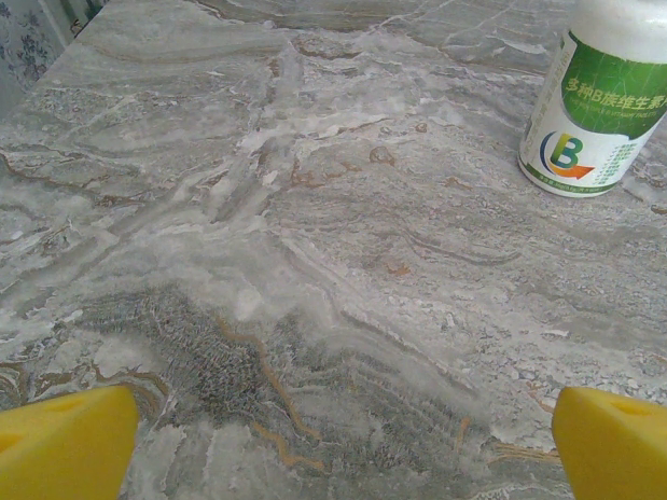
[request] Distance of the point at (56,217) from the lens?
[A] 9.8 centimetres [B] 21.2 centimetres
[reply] B
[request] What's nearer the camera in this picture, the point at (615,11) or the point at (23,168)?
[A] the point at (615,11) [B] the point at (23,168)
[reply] A
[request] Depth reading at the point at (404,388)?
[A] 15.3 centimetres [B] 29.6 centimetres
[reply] A
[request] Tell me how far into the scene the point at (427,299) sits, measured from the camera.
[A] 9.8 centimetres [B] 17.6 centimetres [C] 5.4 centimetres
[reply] B
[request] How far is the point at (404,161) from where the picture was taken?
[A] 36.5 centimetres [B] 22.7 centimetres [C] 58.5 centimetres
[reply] B
